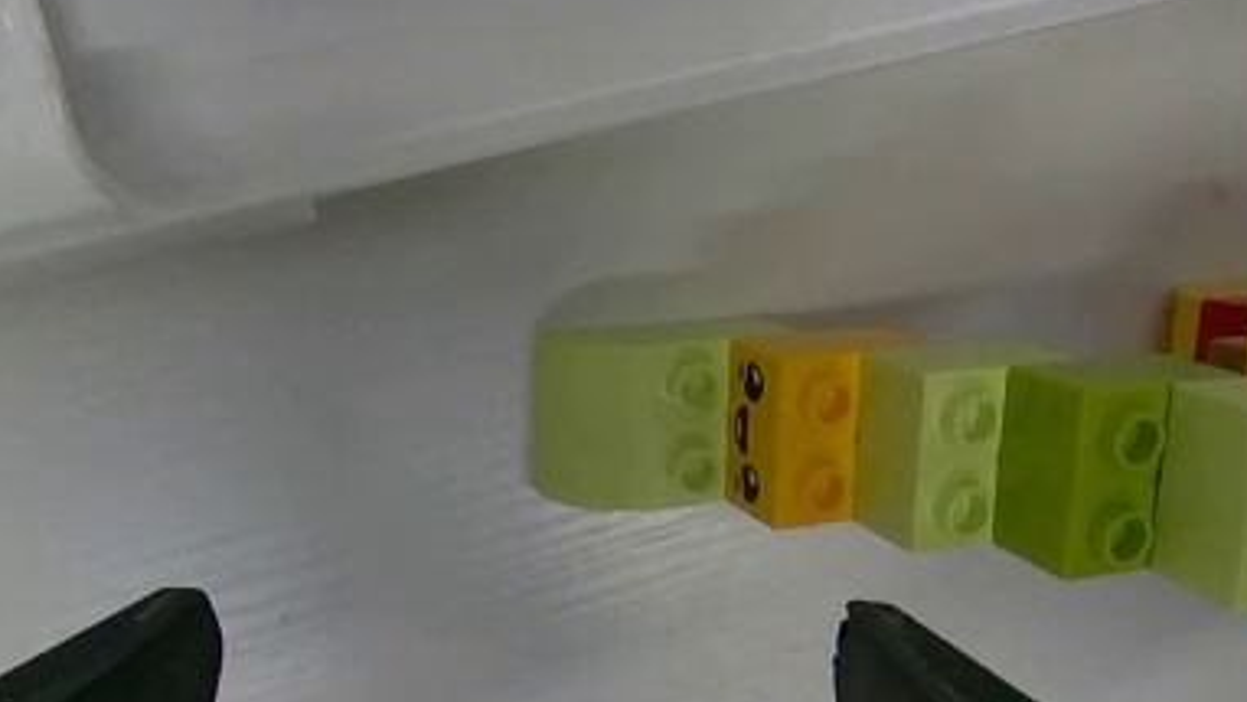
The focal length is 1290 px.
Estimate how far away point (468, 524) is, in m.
0.248
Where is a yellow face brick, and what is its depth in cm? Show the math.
Location: (791, 380)
Opposite edges: (819, 334), (819, 524)
Size in pixels = 524 - 334 = 190 px
Actual size ≈ 3.3 cm
Depth = focal length · actual size / size in pixels = 1290 · 3.3 / 190 = 22.4 cm
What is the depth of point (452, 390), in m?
0.238
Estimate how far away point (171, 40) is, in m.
0.201
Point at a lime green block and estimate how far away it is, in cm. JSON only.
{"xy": [935, 396], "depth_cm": 20.9}
